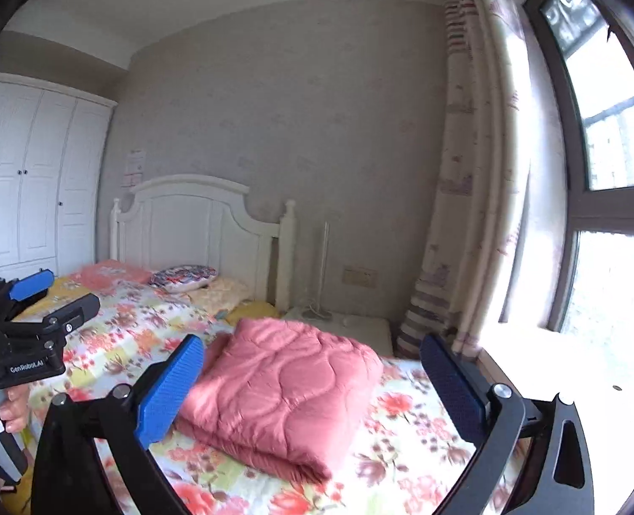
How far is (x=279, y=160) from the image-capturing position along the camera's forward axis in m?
1.336

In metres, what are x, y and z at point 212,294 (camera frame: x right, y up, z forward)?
(-0.496, -0.174, 1.160)

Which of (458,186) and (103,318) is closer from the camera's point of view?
(103,318)

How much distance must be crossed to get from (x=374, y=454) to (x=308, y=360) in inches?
7.46

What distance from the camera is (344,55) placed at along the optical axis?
3.905 ft

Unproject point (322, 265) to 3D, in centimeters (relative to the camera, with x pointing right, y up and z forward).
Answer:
(2.7, -3.9, 128.7)

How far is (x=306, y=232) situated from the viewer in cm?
134.4

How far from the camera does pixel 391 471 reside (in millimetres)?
271

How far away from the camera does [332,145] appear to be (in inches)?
50.22

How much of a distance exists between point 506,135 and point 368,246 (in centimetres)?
88.1

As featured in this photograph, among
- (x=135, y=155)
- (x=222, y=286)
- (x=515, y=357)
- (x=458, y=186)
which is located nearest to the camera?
(x=515, y=357)

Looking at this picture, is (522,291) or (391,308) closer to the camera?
(522,291)

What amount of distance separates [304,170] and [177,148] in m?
0.919

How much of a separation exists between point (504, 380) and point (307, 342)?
0.441 meters

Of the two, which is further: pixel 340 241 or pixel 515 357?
pixel 340 241

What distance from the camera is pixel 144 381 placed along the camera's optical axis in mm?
68

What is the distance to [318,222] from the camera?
1.328 m

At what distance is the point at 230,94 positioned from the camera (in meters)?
1.353

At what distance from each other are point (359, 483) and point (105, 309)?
0.729m

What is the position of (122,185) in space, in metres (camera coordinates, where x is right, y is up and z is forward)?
(-1.553, 0.593, 1.598)

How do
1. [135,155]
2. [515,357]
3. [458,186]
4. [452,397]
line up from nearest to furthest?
[452,397]
[515,357]
[458,186]
[135,155]

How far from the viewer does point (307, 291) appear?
53.97 inches

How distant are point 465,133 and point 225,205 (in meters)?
1.257
